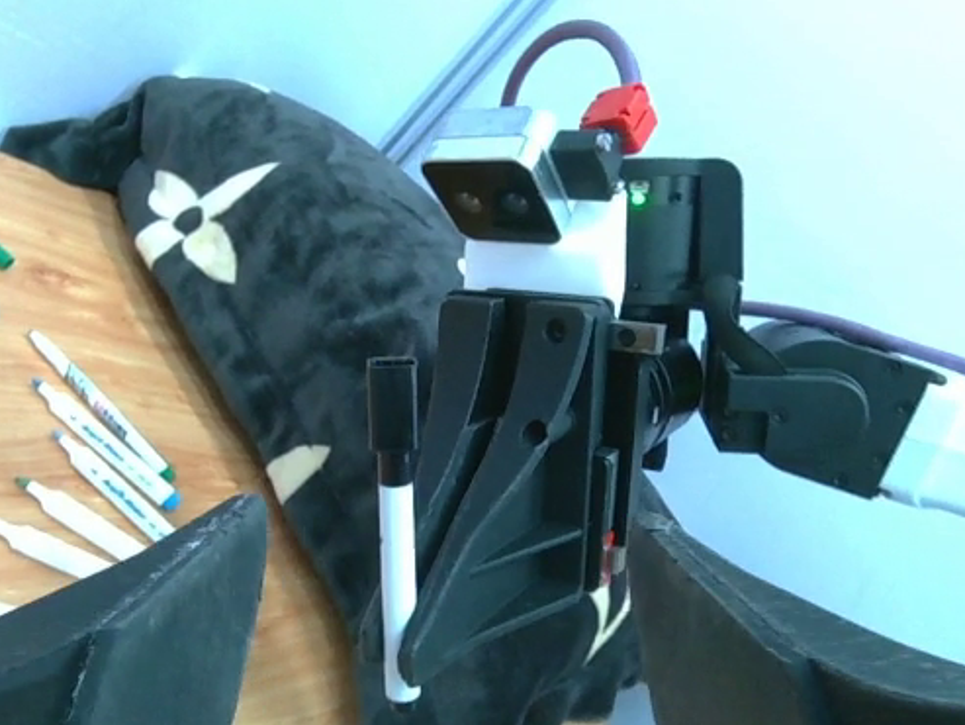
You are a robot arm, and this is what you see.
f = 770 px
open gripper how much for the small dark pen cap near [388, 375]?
1.3 cm

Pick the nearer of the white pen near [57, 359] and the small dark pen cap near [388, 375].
The small dark pen cap

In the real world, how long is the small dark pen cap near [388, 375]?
3.3 cm

